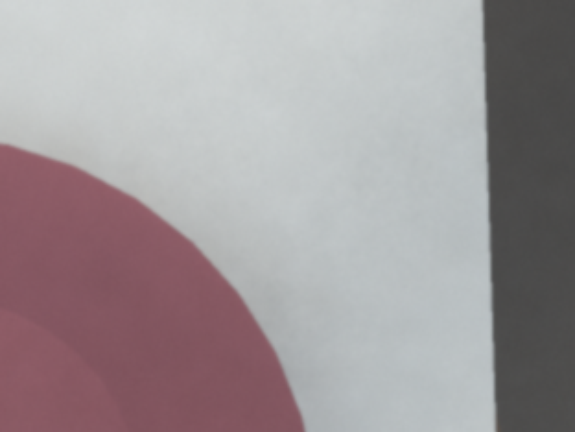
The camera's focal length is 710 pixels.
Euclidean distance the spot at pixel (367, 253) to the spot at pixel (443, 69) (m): 0.046
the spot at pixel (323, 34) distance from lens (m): 0.170
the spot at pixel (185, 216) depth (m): 0.164
